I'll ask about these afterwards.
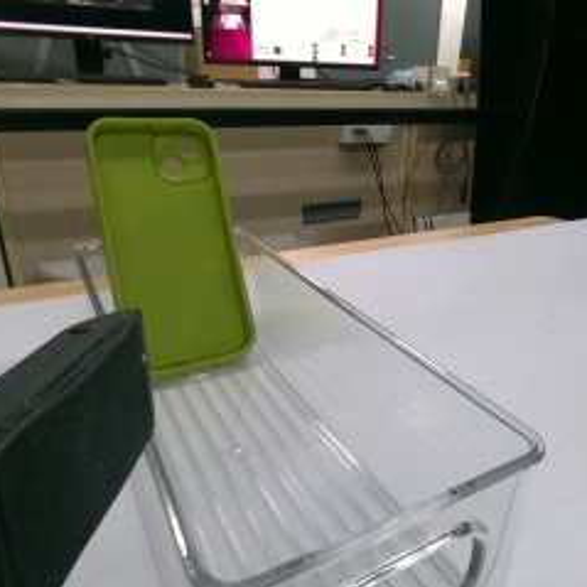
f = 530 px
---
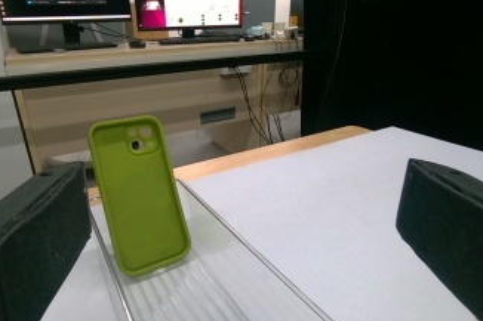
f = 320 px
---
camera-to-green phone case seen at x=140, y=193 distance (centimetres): 33.0
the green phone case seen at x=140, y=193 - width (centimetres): 7.5
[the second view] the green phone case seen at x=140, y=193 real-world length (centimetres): 15.6
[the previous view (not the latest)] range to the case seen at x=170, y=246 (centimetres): 32.1
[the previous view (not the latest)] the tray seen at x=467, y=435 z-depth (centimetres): 17.6
